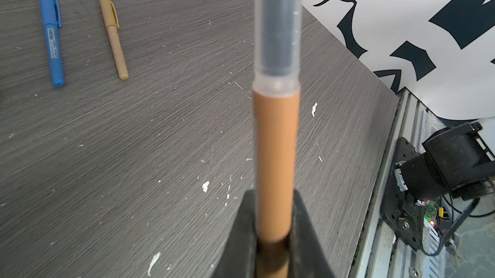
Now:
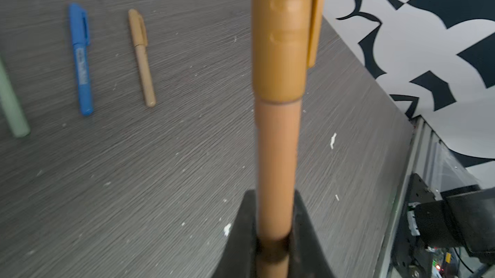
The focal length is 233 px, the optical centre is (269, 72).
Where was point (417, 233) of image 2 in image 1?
[405, 188]
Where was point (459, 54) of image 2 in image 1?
[431, 20]
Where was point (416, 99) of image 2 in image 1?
[399, 72]
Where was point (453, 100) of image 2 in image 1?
[433, 66]
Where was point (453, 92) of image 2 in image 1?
[431, 58]
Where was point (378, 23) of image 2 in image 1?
[352, 3]
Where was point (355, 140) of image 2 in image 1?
[337, 109]
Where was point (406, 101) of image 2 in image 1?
[389, 75]
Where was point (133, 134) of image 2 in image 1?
[106, 103]
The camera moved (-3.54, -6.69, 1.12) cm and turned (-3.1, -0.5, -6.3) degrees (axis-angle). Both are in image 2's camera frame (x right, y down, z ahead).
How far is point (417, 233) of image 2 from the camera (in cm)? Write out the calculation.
Same point in image 1: (405, 188)
Lens distortion: small, but non-square pixels can throw off triangulation
Estimated depth ~ 38.9 cm
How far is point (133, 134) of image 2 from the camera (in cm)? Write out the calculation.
Same point in image 1: (106, 103)
Lens distortion: small
Corrected for the turn = (106, 103) rotated by (3.1, 0.5, 6.3) degrees = (108, 72)
Disparity in y = 72 - 134 = -62 px
Pixels from centre = 72 - 72 = 0 px
Depth = (focal length * move down - pixels from centre * move ahead) / disparity = (233 * (-6.69) - 0 * 1.12) / (-62) = (-1558.77 - 0) / (-62) = -1558.77 / (-62) = 25.1 cm
